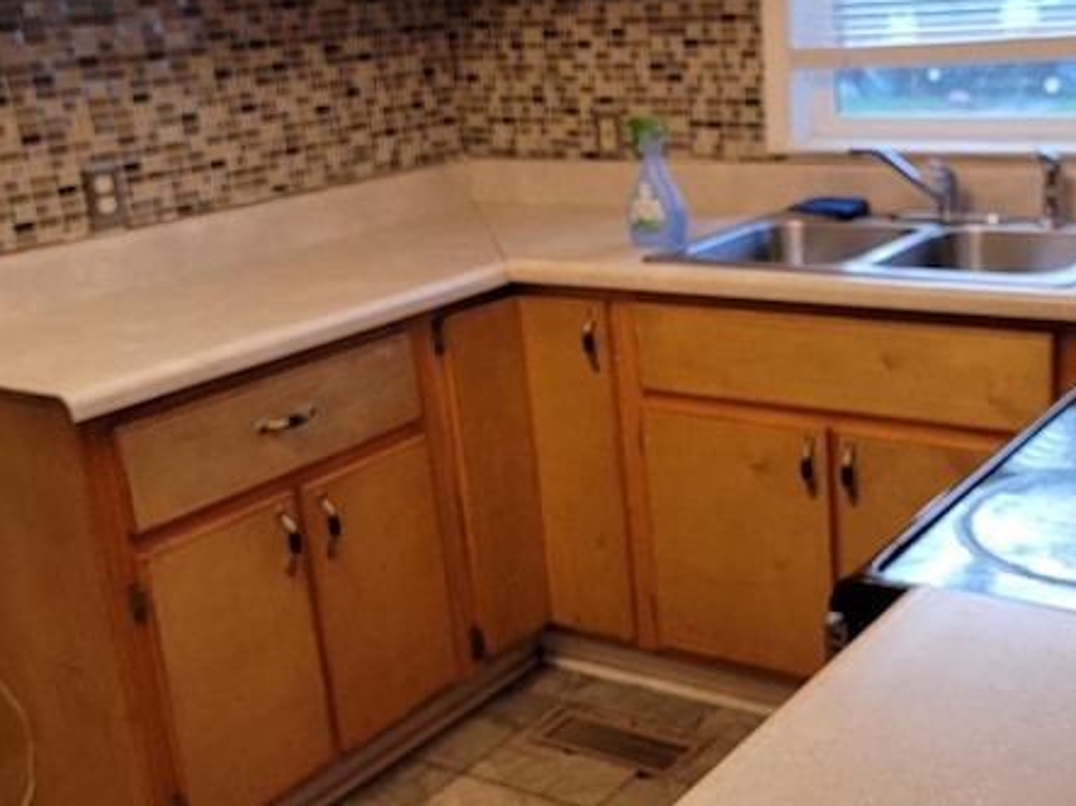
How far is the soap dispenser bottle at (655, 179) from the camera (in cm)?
281.2
